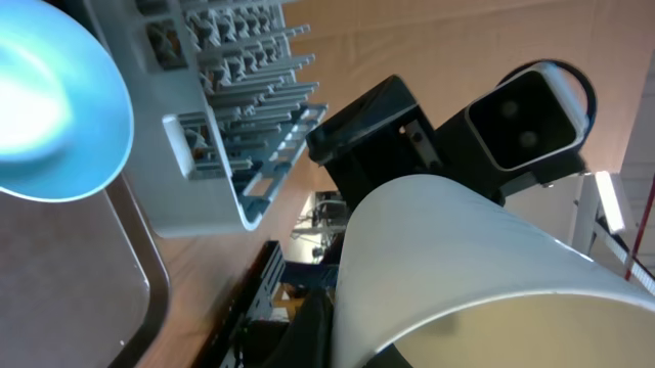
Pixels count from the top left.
Can you tell me which is farther away, the spot at pixel (x=415, y=219) or the spot at pixel (x=120, y=350)? Answer in a sentence. That would be the spot at pixel (x=120, y=350).
How long would a straight line from the spot at pixel (x=233, y=195) to the spot at pixel (x=120, y=350) be? Use centimetres. Answer in a sentence. I get 16.7 cm.
Give me the depth of the spot at pixel (x=419, y=217). Use centimetres. Tell me briefly. Close to 9.4 cm.
Please tell me the depth of the spot at pixel (x=233, y=195) as seen from the camera. Use centimetres. Answer in a sentence. I'd estimate 30.6 cm.
